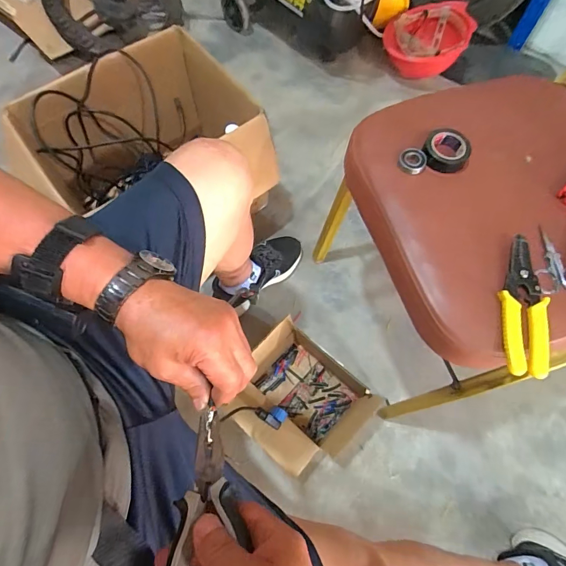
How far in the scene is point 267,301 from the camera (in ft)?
2.986

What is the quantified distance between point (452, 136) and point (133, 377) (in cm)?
49.2

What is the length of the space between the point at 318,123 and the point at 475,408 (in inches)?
34.00

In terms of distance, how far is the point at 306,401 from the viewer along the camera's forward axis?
788mm

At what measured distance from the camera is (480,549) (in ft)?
2.255

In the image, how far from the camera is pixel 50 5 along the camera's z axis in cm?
108.5

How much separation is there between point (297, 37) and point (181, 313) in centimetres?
115.3

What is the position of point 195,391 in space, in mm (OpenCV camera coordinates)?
(-76, 94, 317)

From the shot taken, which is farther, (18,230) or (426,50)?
(426,50)

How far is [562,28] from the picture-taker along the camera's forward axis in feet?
3.952

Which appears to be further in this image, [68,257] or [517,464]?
[517,464]

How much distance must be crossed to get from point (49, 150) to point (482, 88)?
80.1 centimetres

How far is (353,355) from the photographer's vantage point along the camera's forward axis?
0.837m

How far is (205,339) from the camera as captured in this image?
27.8cm

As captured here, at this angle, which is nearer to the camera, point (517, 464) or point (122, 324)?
point (122, 324)

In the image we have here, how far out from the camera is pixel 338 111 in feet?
3.774

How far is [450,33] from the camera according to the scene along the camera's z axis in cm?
115.7

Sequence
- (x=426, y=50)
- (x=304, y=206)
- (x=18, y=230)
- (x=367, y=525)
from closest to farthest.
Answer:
(x=18, y=230)
(x=367, y=525)
(x=304, y=206)
(x=426, y=50)

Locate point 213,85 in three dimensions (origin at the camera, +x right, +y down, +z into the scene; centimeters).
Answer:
(-14.6, -41.6, 81.7)

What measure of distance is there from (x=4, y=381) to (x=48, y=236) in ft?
0.366

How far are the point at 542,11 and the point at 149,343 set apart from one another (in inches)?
59.45

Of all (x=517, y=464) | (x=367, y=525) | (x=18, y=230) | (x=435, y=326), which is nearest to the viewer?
(x=18, y=230)

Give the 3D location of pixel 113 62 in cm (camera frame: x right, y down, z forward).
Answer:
(-33.9, -43.8, 77.4)
